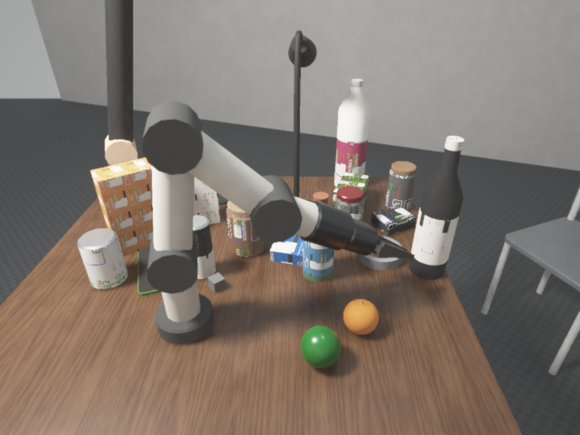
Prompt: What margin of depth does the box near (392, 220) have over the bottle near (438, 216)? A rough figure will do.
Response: 223 millimeters

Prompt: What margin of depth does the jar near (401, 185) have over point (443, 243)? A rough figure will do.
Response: 238 millimeters

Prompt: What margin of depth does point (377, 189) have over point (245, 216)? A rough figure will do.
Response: 338 millimeters

